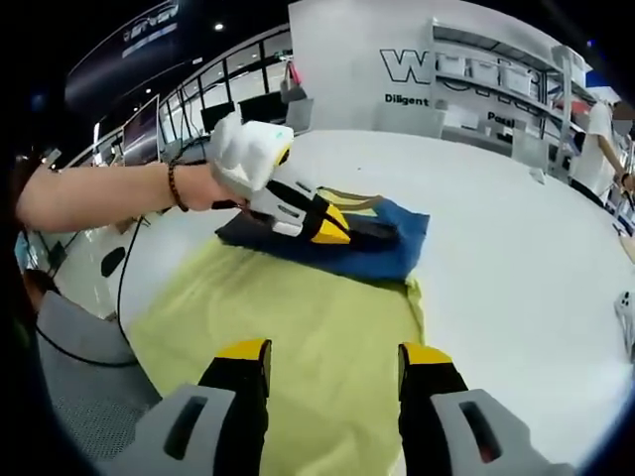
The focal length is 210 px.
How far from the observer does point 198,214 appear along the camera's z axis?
422 mm

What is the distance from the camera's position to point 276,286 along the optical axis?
245mm

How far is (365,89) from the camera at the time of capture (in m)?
2.01

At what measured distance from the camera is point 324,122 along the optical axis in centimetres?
243.6

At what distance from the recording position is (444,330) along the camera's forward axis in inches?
6.98

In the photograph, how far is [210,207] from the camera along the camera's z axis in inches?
9.07

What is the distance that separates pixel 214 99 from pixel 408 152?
4.81 m

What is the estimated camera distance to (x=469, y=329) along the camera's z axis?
17.1 cm

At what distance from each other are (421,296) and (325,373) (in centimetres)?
12.0

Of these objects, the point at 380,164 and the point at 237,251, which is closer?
the point at 237,251

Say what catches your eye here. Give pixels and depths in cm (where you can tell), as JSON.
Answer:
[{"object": "blue garment", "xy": [402, 253], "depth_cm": 25.5}, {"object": "template", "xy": [298, 327], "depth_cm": 20.1}, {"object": "black cable", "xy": [121, 288]}]

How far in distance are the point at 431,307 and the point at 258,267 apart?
0.727 feet

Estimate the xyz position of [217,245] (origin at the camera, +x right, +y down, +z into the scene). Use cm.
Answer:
(-18.7, -0.5, 31.8)

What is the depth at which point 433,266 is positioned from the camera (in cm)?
24.4

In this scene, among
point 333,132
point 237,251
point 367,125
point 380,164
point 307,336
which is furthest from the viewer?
point 367,125

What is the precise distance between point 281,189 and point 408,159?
48.6cm

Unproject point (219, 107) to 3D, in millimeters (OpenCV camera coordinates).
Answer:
(-1479, -1907, 2078)

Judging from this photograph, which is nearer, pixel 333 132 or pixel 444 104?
pixel 333 132
